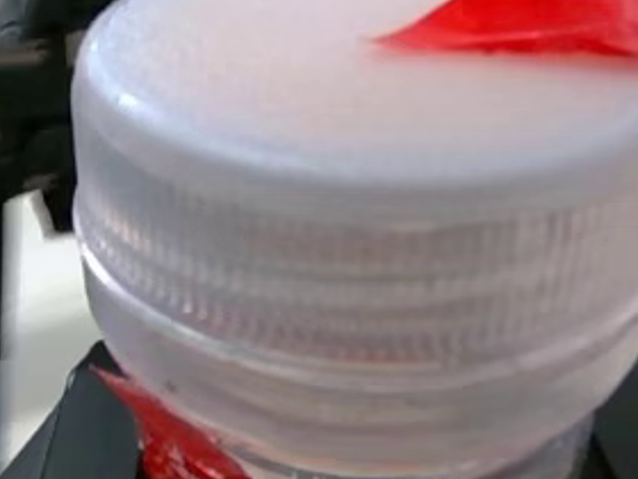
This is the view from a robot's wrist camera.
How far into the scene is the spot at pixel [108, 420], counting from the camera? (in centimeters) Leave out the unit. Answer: 6.6
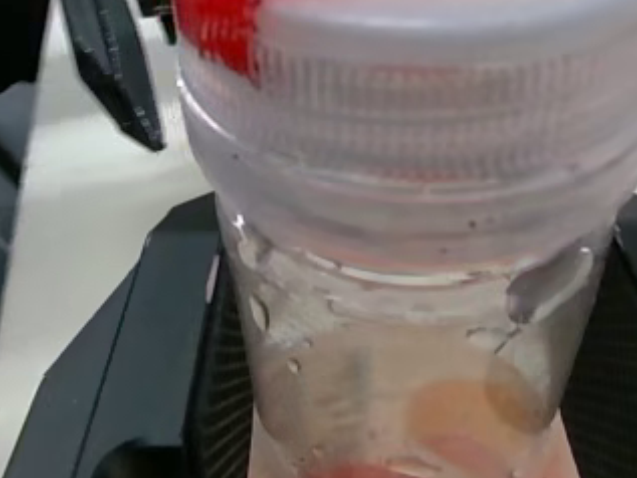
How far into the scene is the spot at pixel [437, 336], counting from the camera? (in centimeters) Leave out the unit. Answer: 6.7
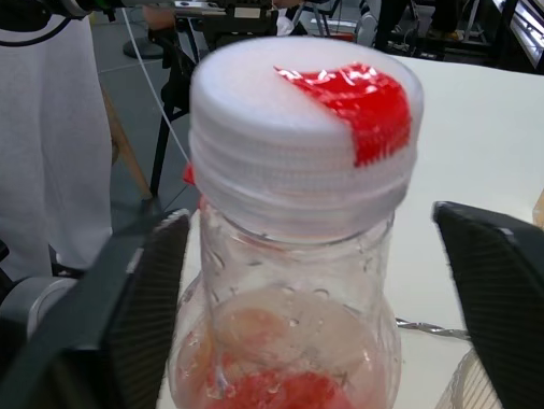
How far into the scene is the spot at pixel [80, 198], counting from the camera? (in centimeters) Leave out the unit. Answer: 92.3
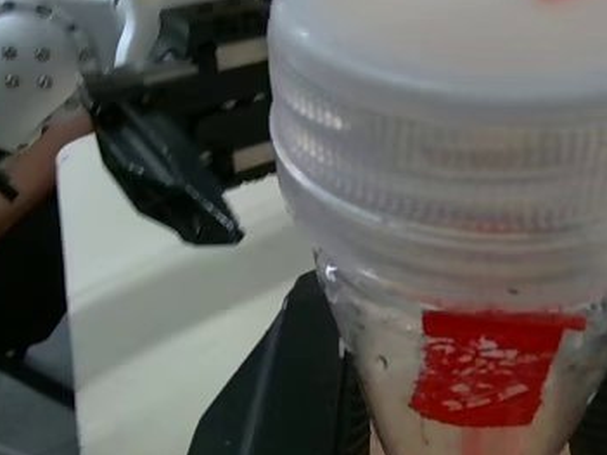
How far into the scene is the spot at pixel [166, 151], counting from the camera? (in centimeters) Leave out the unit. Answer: 19.8
